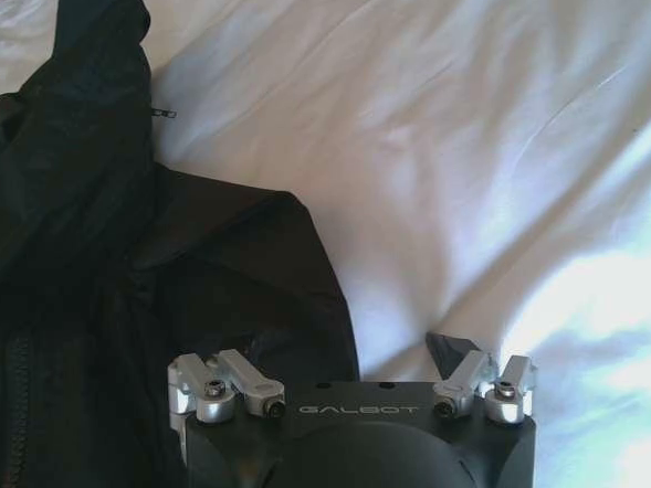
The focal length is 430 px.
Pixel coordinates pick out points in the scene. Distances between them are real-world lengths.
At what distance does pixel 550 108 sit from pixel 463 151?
4.8cm

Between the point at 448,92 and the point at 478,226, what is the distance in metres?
0.097

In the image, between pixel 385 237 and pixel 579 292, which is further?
pixel 385 237

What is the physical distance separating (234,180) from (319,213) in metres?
0.092

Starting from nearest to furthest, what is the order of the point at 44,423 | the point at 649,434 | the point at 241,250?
the point at 649,434 < the point at 44,423 < the point at 241,250

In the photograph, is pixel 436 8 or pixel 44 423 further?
pixel 436 8

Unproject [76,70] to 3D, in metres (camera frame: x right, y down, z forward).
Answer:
(-0.207, -0.145, 0.357)

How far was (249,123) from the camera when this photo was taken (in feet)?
1.169

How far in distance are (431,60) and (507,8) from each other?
0.189 ft

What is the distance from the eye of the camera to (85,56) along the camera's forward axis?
0.364 metres

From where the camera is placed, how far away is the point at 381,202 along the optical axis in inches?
9.92

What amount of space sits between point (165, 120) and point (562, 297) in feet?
1.247

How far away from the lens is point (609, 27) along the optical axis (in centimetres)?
23.5

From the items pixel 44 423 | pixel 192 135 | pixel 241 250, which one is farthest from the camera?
pixel 192 135

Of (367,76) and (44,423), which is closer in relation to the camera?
(44,423)

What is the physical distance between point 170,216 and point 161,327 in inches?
3.20

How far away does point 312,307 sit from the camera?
0.227 meters

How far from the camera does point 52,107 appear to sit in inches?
13.75

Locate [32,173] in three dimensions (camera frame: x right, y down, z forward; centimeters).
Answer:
(-21.0, -5.0, 30.6)

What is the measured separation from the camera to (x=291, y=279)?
23.8 cm

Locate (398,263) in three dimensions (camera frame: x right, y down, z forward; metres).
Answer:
(0.039, 0.010, 0.232)

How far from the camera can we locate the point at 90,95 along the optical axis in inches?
14.21

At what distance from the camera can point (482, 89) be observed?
0.254m
